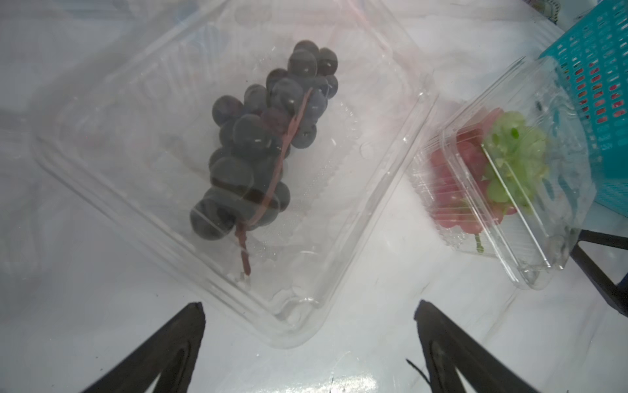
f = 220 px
1. How far in front of the end effector tip, along its axis, is the container @ (125, 127) (inches)? Number only.
2.9
2. Please state the horizontal and vertical adjustment that aligns the gripper's axis with the container @ (125, 127). [inches] Number only. Use signs: + is right and down.
[-4.4, -2.4]
